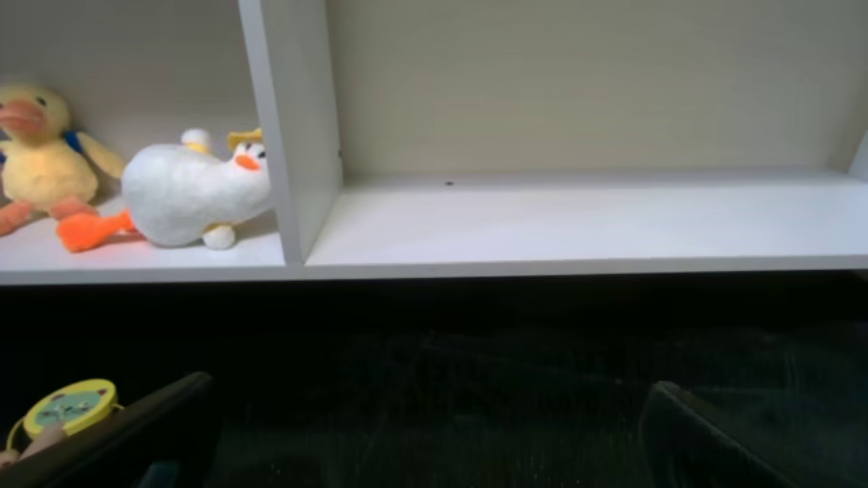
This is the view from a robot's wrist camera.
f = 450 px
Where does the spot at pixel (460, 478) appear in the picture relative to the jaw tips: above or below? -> Below
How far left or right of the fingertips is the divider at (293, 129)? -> 3.9 inches left
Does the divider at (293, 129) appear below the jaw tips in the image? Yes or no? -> No
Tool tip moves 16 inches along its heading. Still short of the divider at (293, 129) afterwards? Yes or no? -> No
